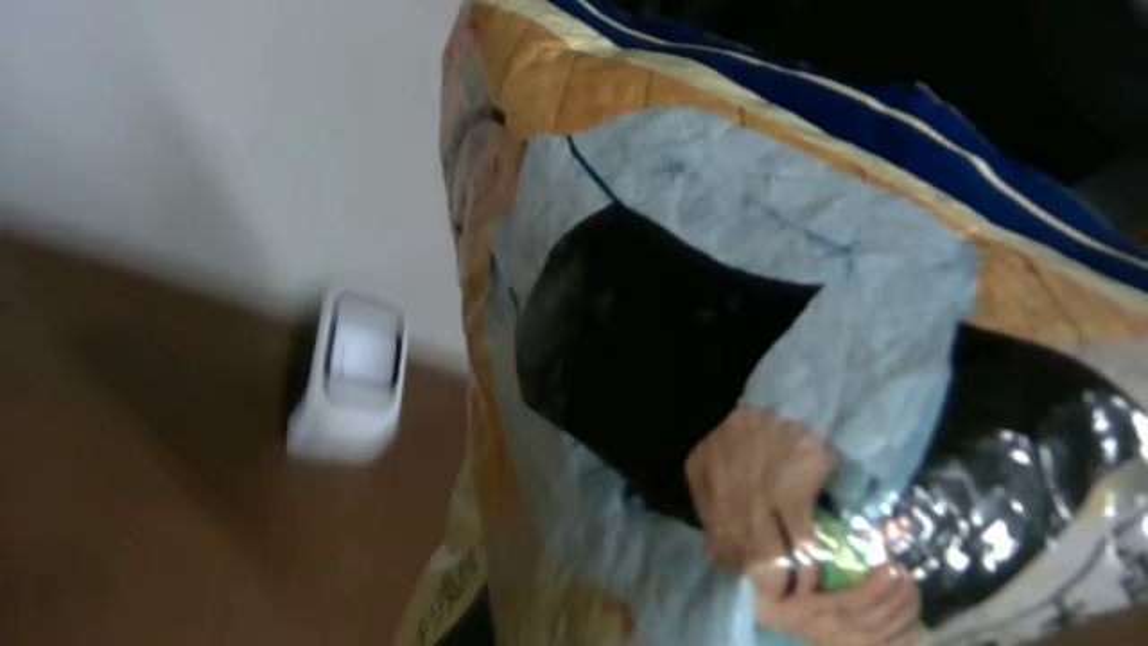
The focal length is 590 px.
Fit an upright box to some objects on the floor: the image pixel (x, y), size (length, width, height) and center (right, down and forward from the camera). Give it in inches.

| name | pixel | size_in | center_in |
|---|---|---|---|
| white plastic device | [348, 408] | [4.7, 3.5, 3.4] | [-8.3, 2.1, 21.4] |

